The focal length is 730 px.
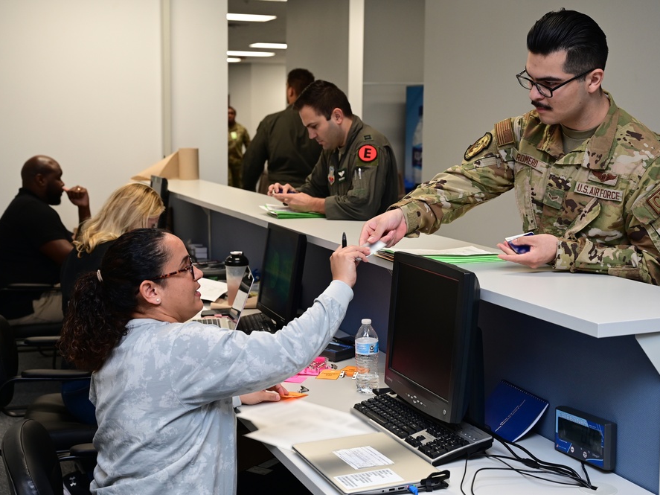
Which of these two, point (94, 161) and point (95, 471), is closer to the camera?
point (95, 471)

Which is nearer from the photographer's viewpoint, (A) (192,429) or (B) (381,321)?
(A) (192,429)

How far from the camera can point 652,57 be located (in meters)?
3.37

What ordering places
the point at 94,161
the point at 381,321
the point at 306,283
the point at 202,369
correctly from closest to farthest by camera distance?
the point at 202,369 → the point at 381,321 → the point at 306,283 → the point at 94,161

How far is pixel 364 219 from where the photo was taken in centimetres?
301

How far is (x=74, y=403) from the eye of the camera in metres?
2.42

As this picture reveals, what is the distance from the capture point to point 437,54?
16.3 feet

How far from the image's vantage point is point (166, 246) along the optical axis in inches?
65.7

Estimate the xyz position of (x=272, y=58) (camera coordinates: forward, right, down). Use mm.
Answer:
(13796, -1087, -3588)

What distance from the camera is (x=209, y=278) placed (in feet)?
11.6

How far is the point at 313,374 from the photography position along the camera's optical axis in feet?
7.12

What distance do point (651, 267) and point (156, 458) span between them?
1.20 m

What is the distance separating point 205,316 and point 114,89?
2792 mm

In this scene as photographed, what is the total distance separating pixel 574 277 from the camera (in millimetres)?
1653

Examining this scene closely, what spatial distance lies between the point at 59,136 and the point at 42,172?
749mm

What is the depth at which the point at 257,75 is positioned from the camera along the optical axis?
47.7ft

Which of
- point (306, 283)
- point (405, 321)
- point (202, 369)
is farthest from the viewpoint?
point (306, 283)

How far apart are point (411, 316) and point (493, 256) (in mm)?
304

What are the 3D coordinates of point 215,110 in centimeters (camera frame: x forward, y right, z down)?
(522, -82, -98)

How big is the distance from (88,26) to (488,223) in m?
2.96

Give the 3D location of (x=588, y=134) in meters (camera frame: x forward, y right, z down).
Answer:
(1.82, 0.65, -0.29)

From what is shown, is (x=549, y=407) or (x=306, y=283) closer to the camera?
(x=549, y=407)

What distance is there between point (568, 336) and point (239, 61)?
1334cm
